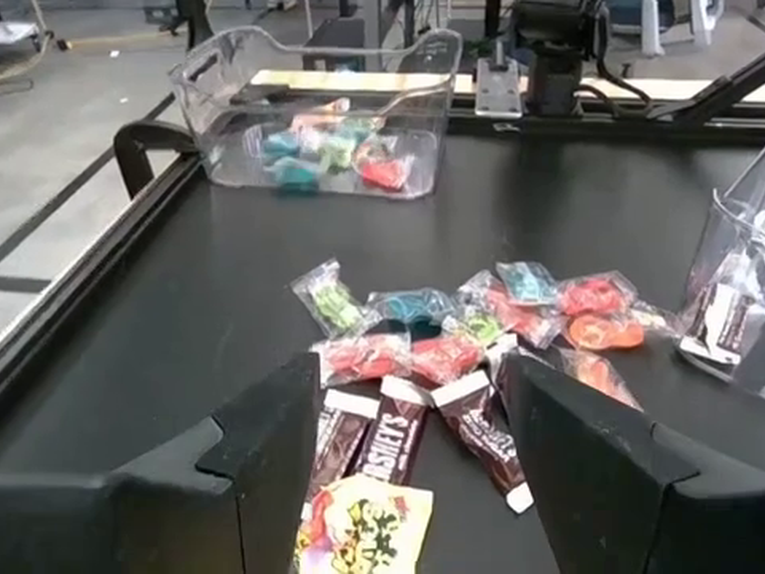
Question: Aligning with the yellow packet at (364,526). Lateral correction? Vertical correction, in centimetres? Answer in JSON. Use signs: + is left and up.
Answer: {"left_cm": 1.2, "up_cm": -12.5}

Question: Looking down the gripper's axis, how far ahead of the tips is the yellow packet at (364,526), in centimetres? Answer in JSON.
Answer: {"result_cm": 8.7}

